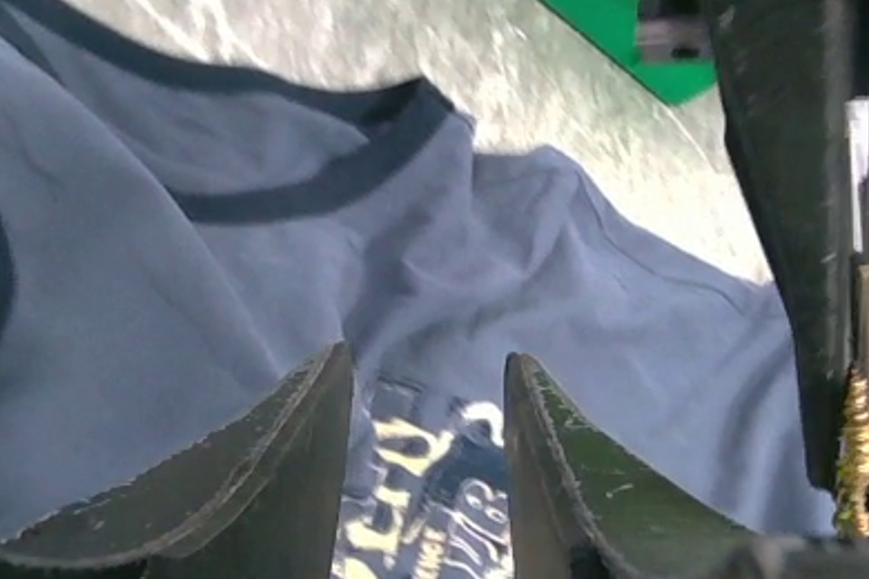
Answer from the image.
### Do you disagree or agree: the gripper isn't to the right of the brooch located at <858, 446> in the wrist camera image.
agree

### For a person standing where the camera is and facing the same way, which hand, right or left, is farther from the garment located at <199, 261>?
right

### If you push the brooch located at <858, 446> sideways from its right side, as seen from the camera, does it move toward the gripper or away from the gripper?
toward the gripper

